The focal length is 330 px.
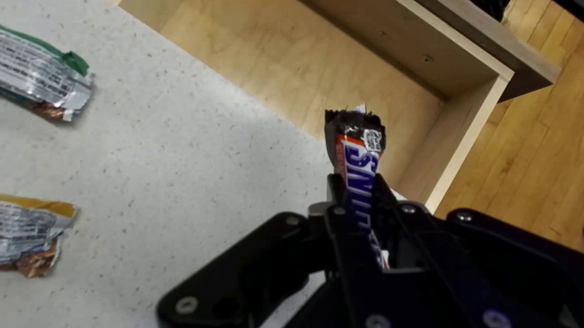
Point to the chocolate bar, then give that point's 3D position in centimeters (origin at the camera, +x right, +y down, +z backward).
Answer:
[358,150], at (3.0, -0.7, -15.8)

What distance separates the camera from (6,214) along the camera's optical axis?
7.69 inches

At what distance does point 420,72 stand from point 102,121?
0.359 metres

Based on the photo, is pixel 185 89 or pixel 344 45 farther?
pixel 344 45

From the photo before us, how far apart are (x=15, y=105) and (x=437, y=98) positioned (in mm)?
430

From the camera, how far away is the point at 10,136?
218mm

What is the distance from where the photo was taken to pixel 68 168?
22.2cm

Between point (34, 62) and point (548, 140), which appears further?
point (548, 140)

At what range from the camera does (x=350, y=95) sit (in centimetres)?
42.1

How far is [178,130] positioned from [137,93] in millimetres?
38

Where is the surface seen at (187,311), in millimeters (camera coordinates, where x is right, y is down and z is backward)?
(-26, 36, -83)

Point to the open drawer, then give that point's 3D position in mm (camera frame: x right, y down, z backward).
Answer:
(282, 68), at (-14, -118, -412)

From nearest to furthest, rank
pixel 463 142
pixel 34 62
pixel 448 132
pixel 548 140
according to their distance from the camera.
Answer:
pixel 34 62 → pixel 463 142 → pixel 448 132 → pixel 548 140

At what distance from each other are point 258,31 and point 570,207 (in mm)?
1226

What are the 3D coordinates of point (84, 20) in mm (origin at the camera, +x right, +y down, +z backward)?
(-145, -99, -231)

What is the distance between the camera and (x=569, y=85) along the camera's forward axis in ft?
3.732

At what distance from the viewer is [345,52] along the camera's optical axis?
0.425 metres

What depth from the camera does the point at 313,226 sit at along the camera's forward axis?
128 millimetres

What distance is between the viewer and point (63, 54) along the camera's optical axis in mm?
221
